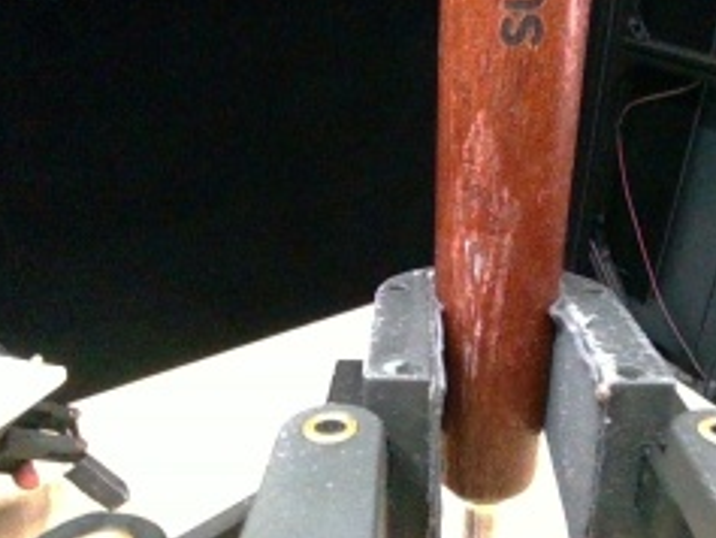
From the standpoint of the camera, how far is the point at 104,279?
1131 mm

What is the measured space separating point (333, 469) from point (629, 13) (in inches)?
55.26

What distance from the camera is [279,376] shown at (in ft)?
1.860

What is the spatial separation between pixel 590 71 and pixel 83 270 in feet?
3.382

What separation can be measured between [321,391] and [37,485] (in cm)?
21.0

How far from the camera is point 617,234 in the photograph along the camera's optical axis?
1.481m

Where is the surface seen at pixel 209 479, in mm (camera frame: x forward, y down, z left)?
(475, 149, 103)

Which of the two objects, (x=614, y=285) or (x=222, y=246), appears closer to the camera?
(x=222, y=246)

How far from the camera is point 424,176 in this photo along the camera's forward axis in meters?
1.359

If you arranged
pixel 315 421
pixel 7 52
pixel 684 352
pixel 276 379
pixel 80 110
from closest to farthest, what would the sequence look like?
1. pixel 315 421
2. pixel 276 379
3. pixel 7 52
4. pixel 80 110
5. pixel 684 352

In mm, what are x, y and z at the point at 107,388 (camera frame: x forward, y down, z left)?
(1226, 215, 445)

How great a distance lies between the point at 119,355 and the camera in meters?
1.207

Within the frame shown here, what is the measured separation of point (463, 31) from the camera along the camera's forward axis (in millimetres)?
77

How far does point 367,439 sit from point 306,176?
1.174 meters

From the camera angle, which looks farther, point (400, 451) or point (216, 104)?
point (216, 104)

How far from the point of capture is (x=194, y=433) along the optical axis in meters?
0.515

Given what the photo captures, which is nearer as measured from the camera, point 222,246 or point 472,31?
point 472,31

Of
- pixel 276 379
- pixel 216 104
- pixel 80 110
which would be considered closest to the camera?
pixel 276 379

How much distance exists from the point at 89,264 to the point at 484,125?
1122 millimetres

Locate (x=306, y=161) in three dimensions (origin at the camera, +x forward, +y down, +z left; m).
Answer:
(1.209, -0.194, 0.089)

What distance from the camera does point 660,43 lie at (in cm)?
120.5

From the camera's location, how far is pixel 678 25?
1.222 meters

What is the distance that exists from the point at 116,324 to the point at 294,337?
66.8cm
